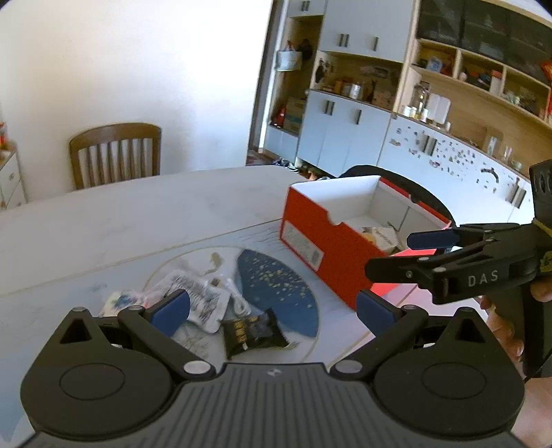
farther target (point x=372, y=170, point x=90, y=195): Point x=372, y=170.
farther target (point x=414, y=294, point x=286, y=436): Point x=414, y=294.
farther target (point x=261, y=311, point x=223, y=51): Point x=223, y=51.
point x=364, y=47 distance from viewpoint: 180.6 centimetres.
